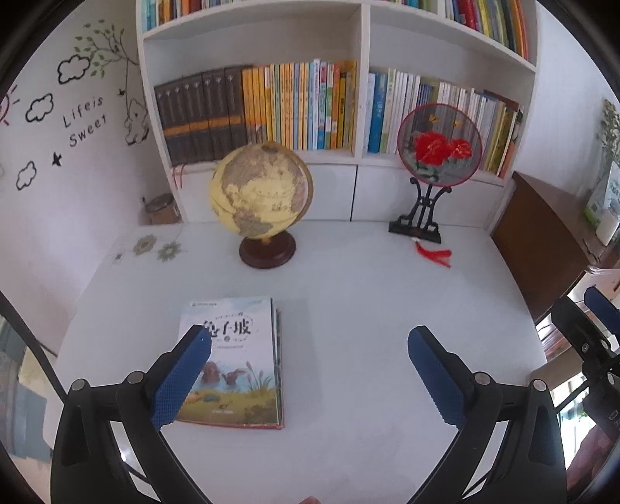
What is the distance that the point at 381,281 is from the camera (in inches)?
20.23

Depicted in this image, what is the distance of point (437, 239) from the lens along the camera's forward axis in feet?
1.940

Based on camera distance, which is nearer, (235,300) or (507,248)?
(235,300)

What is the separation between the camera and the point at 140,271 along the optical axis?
0.535 metres

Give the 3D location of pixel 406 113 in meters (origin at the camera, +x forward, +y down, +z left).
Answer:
(0.465, -0.353, -0.241)

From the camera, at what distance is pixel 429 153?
45.6 centimetres

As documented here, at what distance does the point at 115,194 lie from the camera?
1355 millimetres

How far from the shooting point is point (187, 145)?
498 mm

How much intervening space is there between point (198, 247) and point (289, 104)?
1.410 feet

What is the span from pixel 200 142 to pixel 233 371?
1.688 feet

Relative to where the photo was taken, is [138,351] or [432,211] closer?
[138,351]

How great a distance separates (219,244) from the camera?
1.972ft

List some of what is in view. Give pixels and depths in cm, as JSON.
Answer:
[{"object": "globe", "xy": [260, 194], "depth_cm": 38.2}, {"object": "white desk", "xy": [368, 310], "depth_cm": 46.4}, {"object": "black stand", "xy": [424, 213], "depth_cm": 57.8}, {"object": "red tassel", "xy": [436, 256], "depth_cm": 56.1}]

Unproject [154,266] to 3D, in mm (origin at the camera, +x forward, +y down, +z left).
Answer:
(547, 23, 415)

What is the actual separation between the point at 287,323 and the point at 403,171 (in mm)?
456

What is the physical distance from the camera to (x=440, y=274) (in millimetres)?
521

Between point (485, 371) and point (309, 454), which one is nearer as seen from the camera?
point (309, 454)

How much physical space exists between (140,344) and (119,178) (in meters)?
1.703
